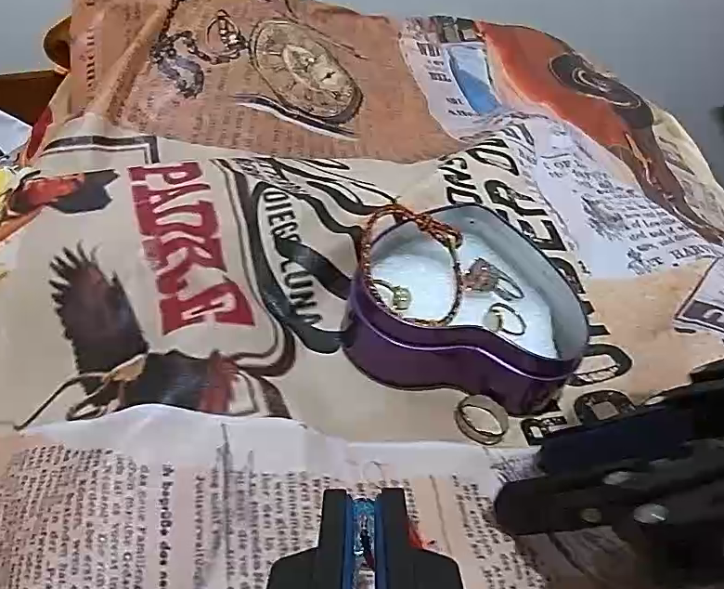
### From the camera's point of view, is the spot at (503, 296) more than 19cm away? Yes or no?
yes

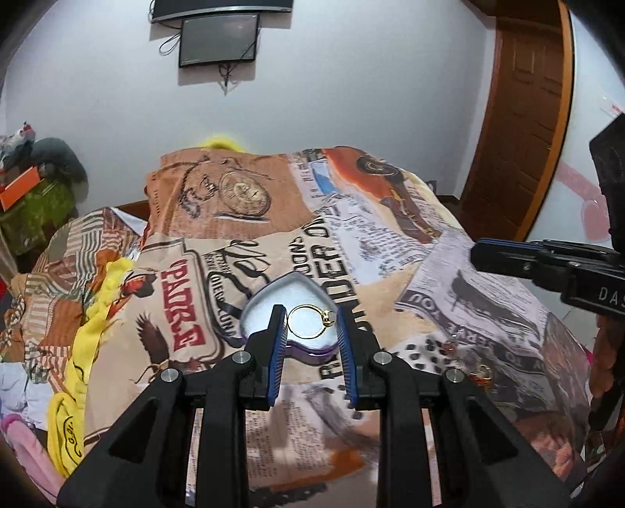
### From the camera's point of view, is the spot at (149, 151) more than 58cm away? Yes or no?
yes

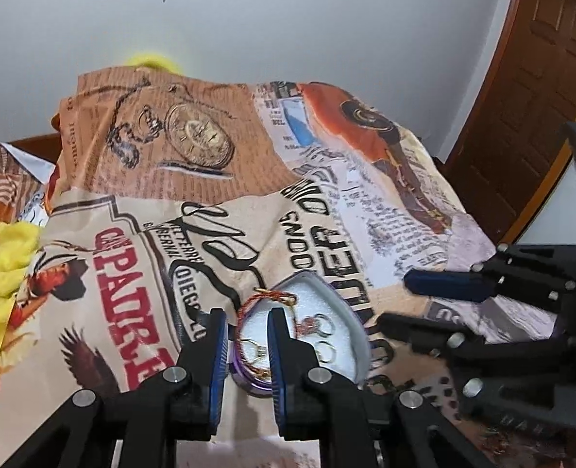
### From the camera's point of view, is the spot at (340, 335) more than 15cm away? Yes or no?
yes

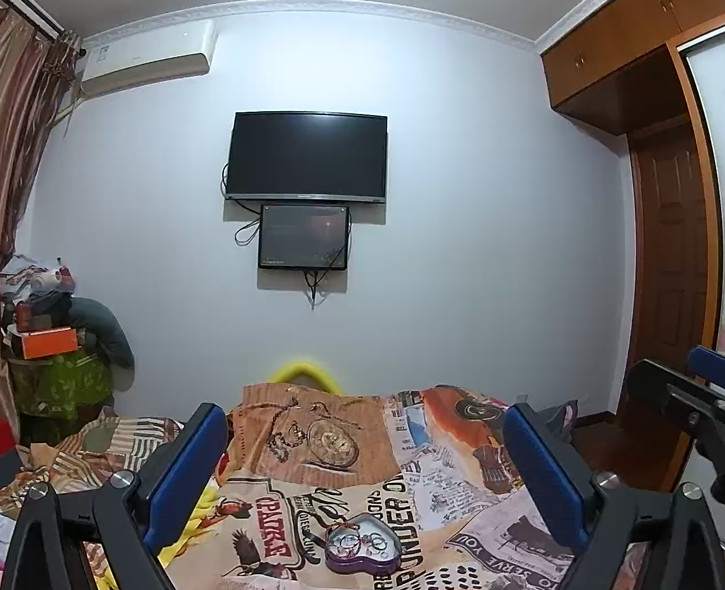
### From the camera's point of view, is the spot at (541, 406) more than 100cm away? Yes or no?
yes

